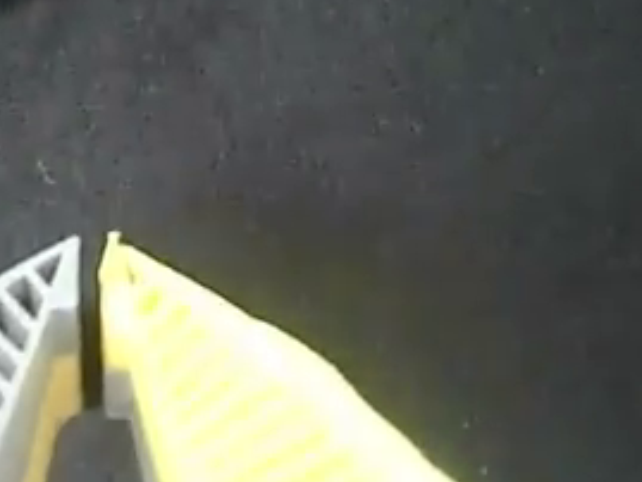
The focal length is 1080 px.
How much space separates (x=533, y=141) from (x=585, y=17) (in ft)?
0.07

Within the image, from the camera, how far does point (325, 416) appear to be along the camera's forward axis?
3.98 inches

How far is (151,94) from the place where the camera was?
0.517 feet

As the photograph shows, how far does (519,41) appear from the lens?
16.3cm

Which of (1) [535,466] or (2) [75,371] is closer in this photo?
(2) [75,371]

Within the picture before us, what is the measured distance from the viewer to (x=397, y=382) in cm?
15.4

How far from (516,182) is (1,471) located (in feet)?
0.29

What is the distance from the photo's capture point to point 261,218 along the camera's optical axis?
0.16m

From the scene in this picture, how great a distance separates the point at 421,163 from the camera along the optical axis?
159 millimetres

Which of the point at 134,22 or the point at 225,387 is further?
the point at 134,22

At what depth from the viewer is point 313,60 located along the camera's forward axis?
0.16m

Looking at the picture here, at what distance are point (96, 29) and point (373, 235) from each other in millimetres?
51

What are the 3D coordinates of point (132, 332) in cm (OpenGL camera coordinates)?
(-2.0, -1.0, -11.6)

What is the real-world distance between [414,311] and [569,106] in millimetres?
37

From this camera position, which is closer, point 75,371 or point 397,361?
point 75,371

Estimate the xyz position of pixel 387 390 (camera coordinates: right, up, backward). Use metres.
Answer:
(0.009, -0.020, -0.154)

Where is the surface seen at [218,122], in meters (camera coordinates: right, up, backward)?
(-0.015, 0.017, -0.158)

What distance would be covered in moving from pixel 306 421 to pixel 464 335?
0.06m

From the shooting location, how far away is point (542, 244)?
0.16m

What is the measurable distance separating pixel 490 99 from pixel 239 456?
82 millimetres

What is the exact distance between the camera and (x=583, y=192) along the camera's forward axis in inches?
6.31
